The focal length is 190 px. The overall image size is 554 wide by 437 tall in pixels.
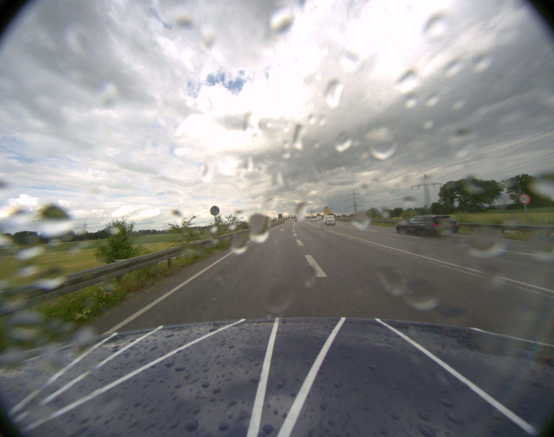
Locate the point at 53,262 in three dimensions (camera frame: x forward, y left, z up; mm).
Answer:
(34569, 39996, -7449)

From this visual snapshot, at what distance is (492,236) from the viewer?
38.9 feet

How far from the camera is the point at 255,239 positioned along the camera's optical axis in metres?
15.9

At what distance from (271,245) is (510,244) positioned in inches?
479

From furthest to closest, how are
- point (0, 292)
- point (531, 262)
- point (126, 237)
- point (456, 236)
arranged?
point (0, 292)
point (126, 237)
point (456, 236)
point (531, 262)

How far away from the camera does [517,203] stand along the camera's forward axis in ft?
37.1

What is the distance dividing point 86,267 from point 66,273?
3105 millimetres

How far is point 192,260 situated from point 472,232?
14.0 m

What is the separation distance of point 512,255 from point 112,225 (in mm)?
21616

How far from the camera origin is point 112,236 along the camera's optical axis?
44.4 feet

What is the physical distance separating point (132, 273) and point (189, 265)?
294 cm

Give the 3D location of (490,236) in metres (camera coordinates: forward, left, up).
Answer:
(11.95, -13.04, -1.00)

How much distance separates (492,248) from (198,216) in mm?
26474

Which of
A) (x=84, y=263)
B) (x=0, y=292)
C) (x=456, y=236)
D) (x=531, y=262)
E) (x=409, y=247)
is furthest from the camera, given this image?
(x=84, y=263)

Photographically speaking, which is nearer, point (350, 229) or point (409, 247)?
point (409, 247)

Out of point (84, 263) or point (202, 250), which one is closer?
point (202, 250)

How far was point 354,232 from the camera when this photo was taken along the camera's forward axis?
60.3ft

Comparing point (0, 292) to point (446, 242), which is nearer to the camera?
point (446, 242)

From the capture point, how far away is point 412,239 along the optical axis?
1224 centimetres

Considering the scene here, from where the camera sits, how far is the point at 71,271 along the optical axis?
77.2 feet

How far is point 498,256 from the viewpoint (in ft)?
23.9

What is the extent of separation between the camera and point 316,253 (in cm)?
898

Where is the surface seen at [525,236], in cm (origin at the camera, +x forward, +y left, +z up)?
(1054, -1340, -86)
